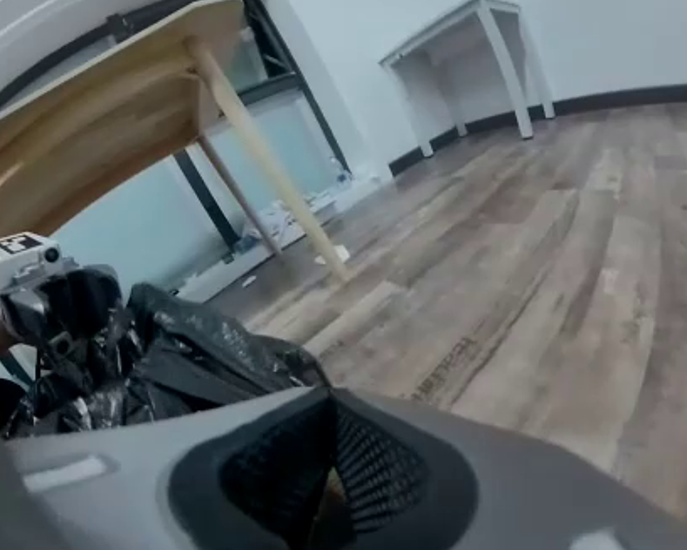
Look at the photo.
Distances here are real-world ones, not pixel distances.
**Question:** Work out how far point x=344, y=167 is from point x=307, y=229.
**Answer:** 1276 mm

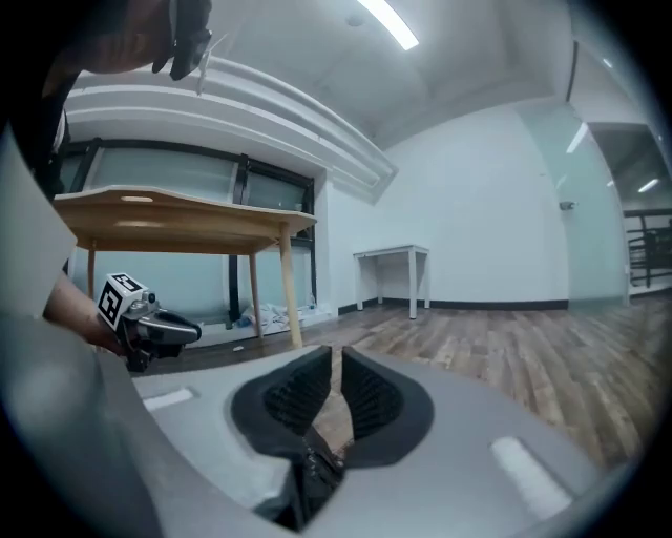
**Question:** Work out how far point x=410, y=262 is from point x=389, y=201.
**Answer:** 1279 mm

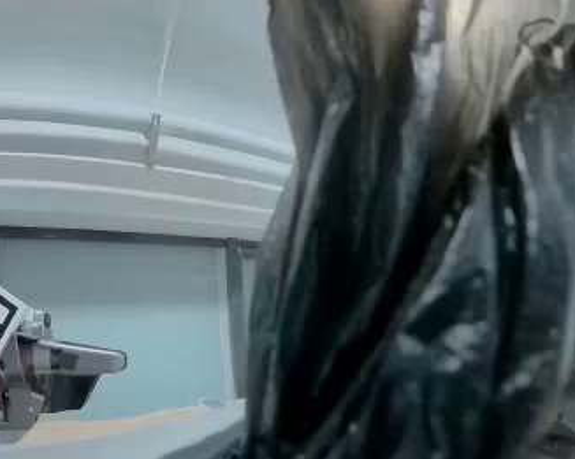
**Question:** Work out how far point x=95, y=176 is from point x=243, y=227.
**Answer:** 974 mm

